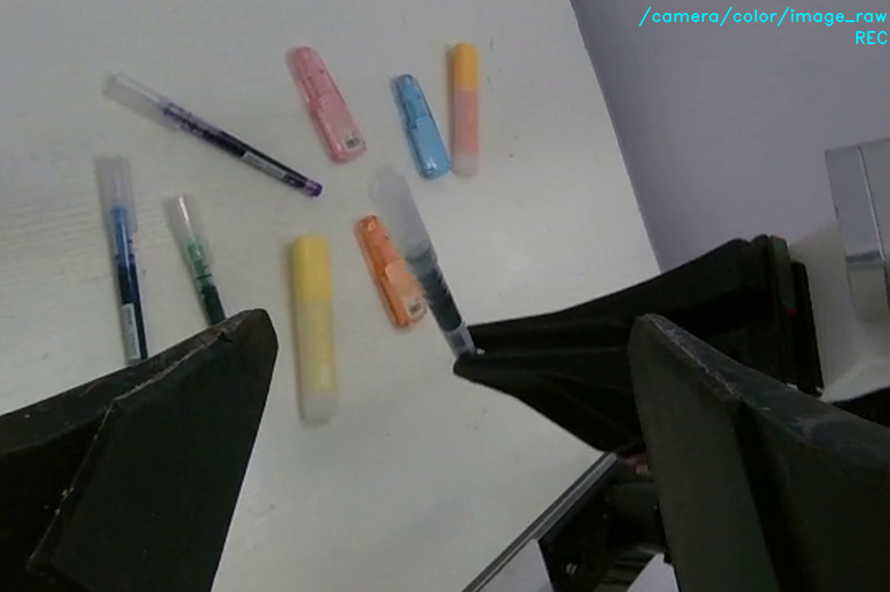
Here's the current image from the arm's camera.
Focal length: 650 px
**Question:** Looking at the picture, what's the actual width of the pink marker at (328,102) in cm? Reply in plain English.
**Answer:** roughly 2.9 centimetres

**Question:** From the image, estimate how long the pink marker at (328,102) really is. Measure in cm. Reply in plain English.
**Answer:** 8.6 centimetres.

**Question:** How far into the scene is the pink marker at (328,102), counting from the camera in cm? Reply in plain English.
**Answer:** 46.1 centimetres from the camera.

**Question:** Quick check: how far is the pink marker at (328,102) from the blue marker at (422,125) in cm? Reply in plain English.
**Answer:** Just about 8.7 centimetres.

